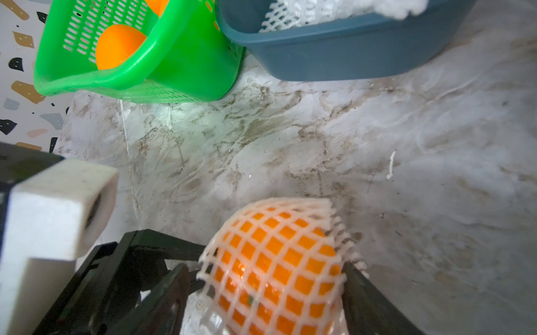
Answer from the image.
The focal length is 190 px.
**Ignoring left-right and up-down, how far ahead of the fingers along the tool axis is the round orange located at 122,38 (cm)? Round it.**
approx. 19 cm

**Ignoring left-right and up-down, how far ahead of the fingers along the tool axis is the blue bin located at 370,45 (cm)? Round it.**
approx. 6 cm

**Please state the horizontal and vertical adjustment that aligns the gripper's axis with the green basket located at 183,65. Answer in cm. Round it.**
6 cm left; 9 cm up

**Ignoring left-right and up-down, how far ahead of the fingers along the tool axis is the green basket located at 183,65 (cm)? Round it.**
approx. 10 cm

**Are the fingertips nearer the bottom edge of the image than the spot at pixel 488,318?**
no

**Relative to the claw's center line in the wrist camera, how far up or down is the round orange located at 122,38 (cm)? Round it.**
11 cm up

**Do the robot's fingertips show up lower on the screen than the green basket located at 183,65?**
yes

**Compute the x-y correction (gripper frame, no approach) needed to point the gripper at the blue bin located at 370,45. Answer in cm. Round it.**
6 cm right; 10 cm up

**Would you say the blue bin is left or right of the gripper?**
right

